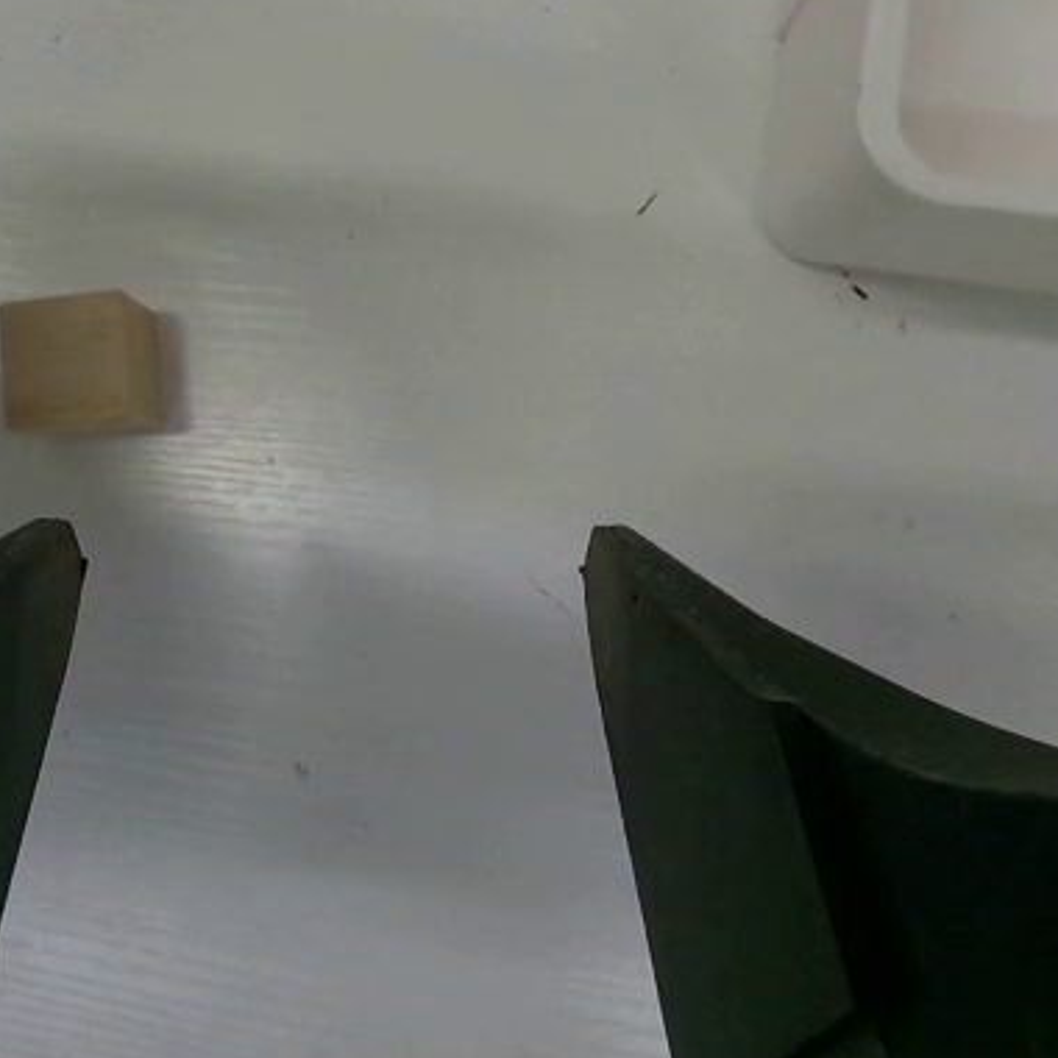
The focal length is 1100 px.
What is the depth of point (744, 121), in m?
0.27
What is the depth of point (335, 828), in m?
0.26
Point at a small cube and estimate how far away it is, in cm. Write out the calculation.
Location: (76, 354)
Opposite edges: (4, 371), (157, 359)
Span in pixels = √((157 - 4)² + (371 - 359)²) = 153 px
Actual span ≈ 3.4 cm
Distance = focal length · actual span / span in pixels = 1100 · 3.4 / 153 = 24.4 cm
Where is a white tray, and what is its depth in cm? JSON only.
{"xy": [1003, 104], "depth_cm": 26.2}
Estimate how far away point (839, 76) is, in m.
0.19
